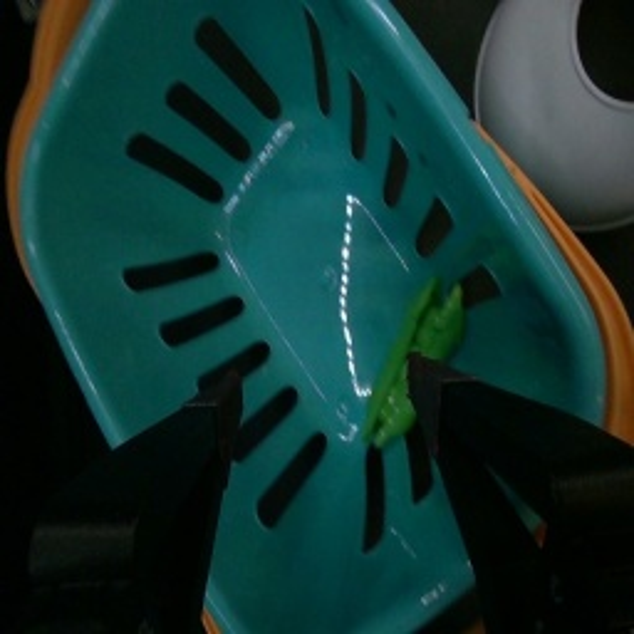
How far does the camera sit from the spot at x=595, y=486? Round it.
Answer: It's 7 cm away.
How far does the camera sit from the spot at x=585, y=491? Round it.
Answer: It's 7 cm away.
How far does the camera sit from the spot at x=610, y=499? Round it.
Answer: It's 7 cm away.
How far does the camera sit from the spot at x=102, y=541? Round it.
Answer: It's 7 cm away.
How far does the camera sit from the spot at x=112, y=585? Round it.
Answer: It's 7 cm away.
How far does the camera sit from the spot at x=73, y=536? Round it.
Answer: It's 7 cm away.
